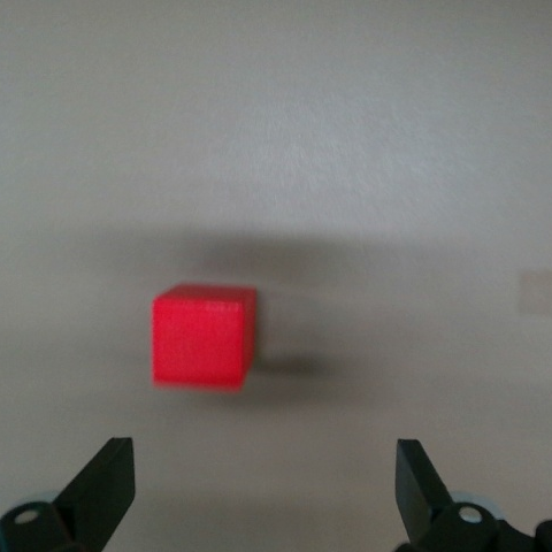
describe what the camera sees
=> A red cube sits on a plain grey surface, with two black gripper fingers showing at the bottom corners.
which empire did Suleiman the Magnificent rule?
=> He ruled the Ottoman Empire.
Forward distance along the approach axis, fingertips to the red block located at (201, 336)?
=> 2.5 in from the fingertips.
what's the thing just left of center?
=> a red cube
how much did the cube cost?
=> can't tell from the photo
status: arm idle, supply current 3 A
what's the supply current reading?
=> 3 A
Relative to the gripper, how far over to the left or right is the red block located at (201, 336)?
=> Something like 1.4 in to the left.
